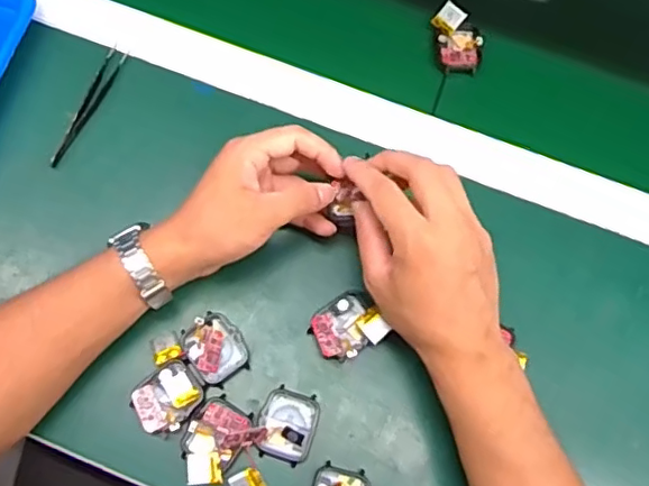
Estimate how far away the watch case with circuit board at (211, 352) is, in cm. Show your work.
Edges: (194, 319), (235, 373)
Actual size parallel to the image plane ≈ 4.8 cm
Size in pixels = √((235 − 194)² + (373 − 319)²) = 68 px
Focal length ≈ 640 px
Distance = focal length × actual size / size in pixels = 640 × 4.8 / 68 = 45.2 cm
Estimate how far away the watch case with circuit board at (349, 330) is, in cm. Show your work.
Edges: (318, 348), (376, 307)
Actual size parallel to the image plane ≈ 5.1 cm
Size in pixels = √((376 − 318)² + (348 − 307)²) = 71 px
Distance = focal length × actual size / size in pixels = 640 × 5.1 / 71 = 46.0 cm
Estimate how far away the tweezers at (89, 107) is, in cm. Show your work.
Edges: (118, 51), (52, 167)
Actual size parallel to the image plane ≈ 10.6 cm
Size in pixels = √((118 − 52)² + (167 − 51)²) = 133 px
Distance = focal length × actual size / size in pixels = 640 × 10.6 / 133 = 51.0 cm
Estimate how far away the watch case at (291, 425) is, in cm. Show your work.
Edges: (297, 392), (275, 458)
Actual size parallel to the image plane ≈ 4.8 cm
Size in pixels = √((297 − 275)² + (458 − 392)²) = 70 px
Distance = focal length × actual size / size in pixels = 640 × 4.8 / 70 = 43.9 cm
